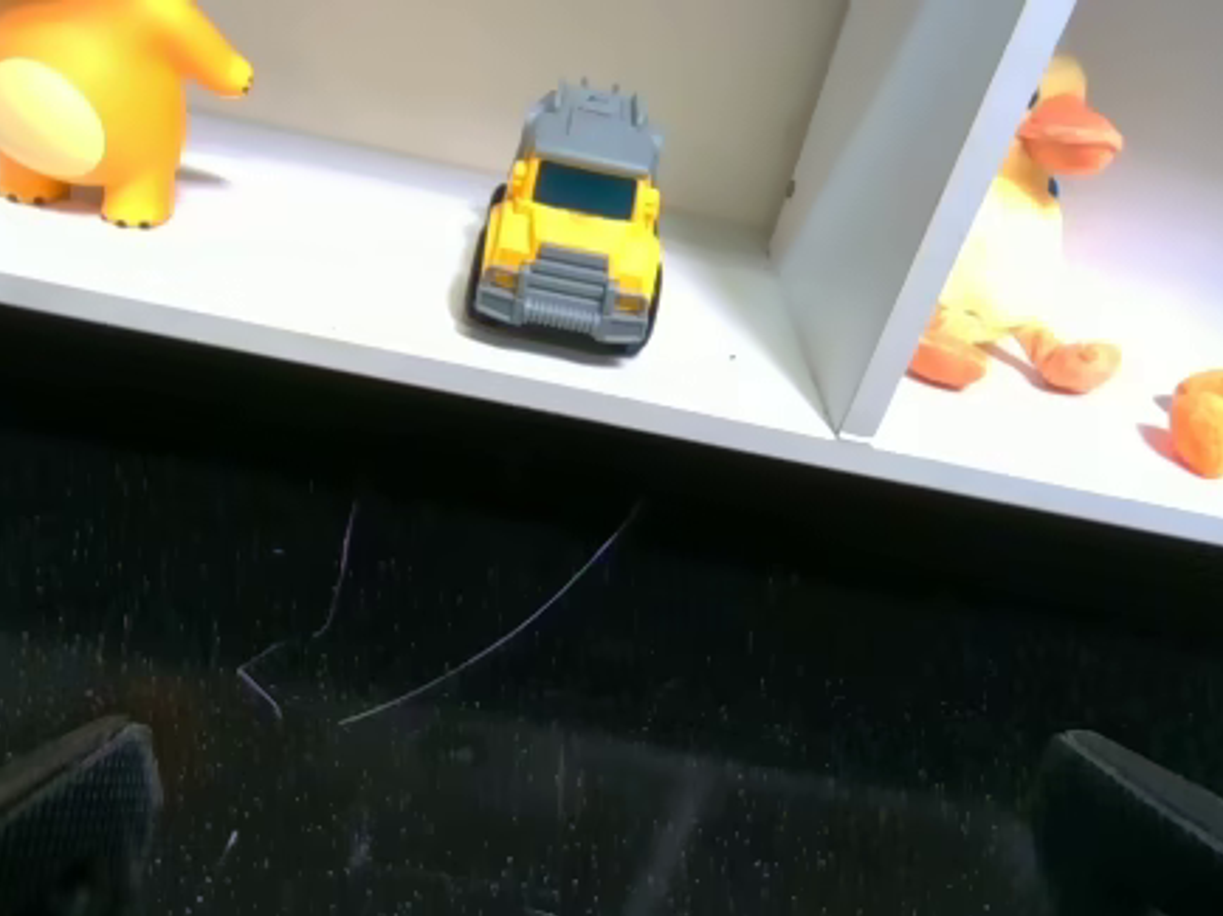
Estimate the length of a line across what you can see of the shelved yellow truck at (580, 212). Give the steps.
Real span ≈ 8.3 cm
Edge pixels: (555, 337), (606, 91)
Apparent span = √((606 - 555)² + (337 - 91)²) = 251 px
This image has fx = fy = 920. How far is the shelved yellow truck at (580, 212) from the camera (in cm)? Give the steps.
Depth = focal length × real span / apparent span = 920 × 8.3 / 251 = 30.4 cm
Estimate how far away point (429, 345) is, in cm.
29.8
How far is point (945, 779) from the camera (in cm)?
32.0
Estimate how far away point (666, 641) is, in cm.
35.1
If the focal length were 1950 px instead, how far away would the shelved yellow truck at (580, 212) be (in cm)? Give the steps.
Depth = focal length × real span / apparent span = 1950 × 8.3 / 251 = 64.5 cm
